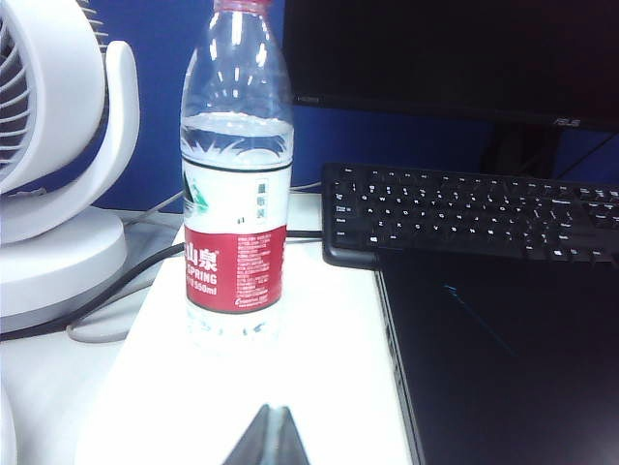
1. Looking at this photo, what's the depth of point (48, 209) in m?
~0.385 m
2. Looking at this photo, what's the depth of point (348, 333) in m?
~0.315 m
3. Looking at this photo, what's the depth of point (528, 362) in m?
~0.267 m
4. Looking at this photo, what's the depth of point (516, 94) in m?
~0.452 m
